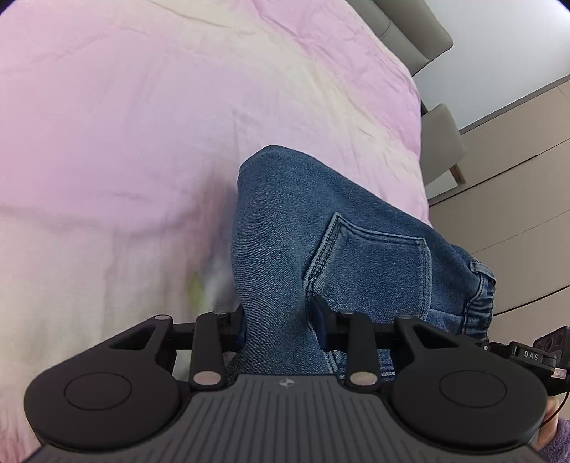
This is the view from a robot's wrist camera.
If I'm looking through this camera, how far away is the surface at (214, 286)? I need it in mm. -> The surface at (214, 286) appears at a camera distance of 195 mm.
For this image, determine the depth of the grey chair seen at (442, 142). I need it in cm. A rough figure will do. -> In camera coordinates, the grey chair seen at (442, 142) has a depth of 101 cm.
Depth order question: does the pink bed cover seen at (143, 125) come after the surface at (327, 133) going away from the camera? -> No.
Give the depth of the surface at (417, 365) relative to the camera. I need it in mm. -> The estimated depth of the surface at (417, 365) from the camera is 61 mm.
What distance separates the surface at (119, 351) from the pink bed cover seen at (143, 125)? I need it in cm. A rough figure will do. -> The pink bed cover seen at (143, 125) lies at a distance from the surface at (119, 351) of about 20 cm.
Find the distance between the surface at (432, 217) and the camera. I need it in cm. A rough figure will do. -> Along the camera's viewing axis, the surface at (432, 217) is 166 cm out.
